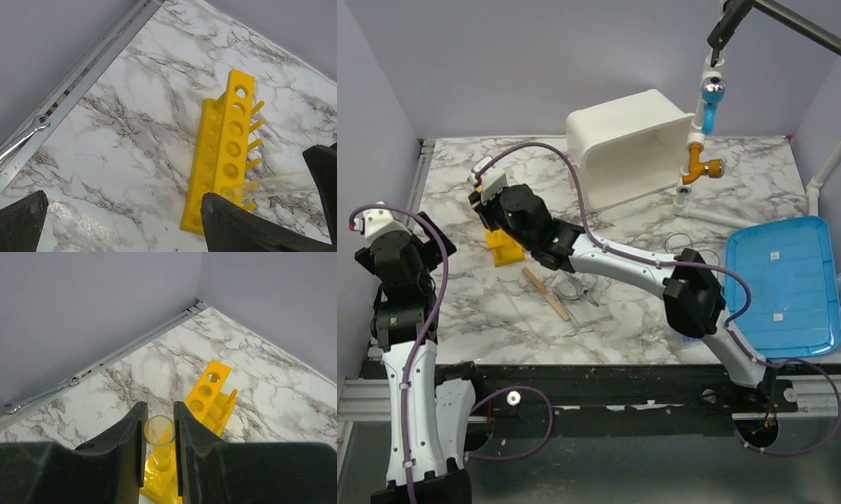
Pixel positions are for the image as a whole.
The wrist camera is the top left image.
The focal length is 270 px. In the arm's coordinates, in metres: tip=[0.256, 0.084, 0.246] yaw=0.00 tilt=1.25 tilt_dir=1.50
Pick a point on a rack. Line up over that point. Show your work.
Rack: pixel (222, 145)
Going straight down, the gripper lands at: (93, 240)
Error right in the image ≈ 0.153 m
Error up in the image ≈ 0.112 m
Image right, in the arm's axes = (cos(yaw), sin(yaw)) = (cos(0.00), sin(0.00)) = (1.000, 0.000)
Image up, in the arm's axes = (-sin(yaw), cos(yaw)) = (0.000, 1.000)
Move = error right × image right + error up × image up = 0.153 × (1.000, 0.000) + 0.112 × (0.000, 1.000) = (0.153, 0.112) m
Target = tip + move = (0.256, 0.084) + (0.153, 0.112) = (0.409, 0.196) m
Distance to move = √(0.153² + 0.112²) = 0.190 m
Lined up to begin with (within 0.02 m)? 0.190 ≥ 0.02, so no
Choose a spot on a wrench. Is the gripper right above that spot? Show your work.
Wrench: pixel (5, 152)
Going straight down, the gripper lands at: (93, 240)
Error right in the image ≈ -0.133 m
Error up in the image ≈ 0.121 m
Image right, in the arm's axes = (cos(yaw), sin(yaw)) = (cos(0.00), sin(0.00)) = (1.000, 0.000)
Image up, in the arm's axes = (-sin(yaw), cos(yaw)) = (0.000, 1.000)
Move = error right × image right + error up × image up = -0.133 × (1.000, 0.000) + 0.121 × (0.000, 1.000) = (-0.133, 0.121) m
Target = tip + move = (0.256, 0.084) + (-0.133, 0.121) = (0.123, 0.205) m
Distance to move = √((-0.133)² + 0.121²) = 0.180 m
Lined up (within 0.02 m)? 0.180 ≥ 0.02, so no
